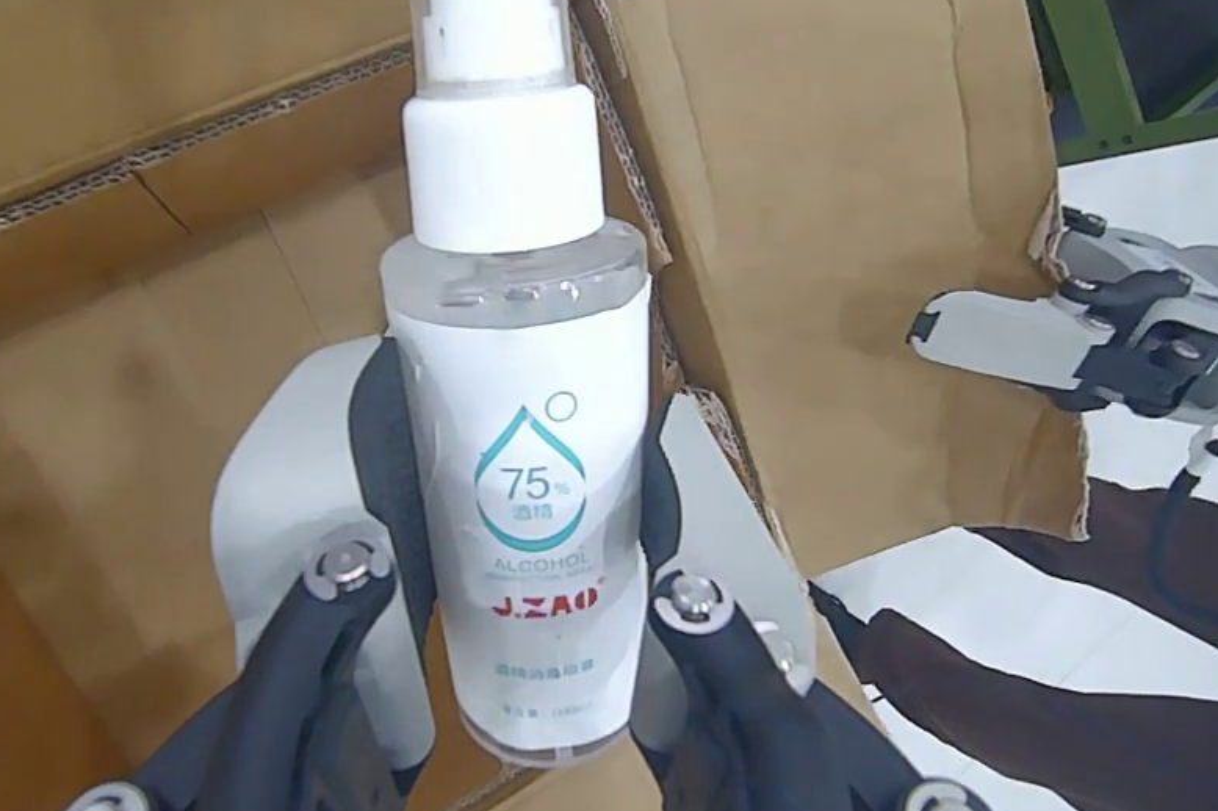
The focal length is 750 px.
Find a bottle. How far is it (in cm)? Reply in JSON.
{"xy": [515, 296], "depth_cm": 10.7}
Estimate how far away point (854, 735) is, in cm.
8.3
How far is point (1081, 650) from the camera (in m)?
1.549
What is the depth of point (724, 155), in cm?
26.4
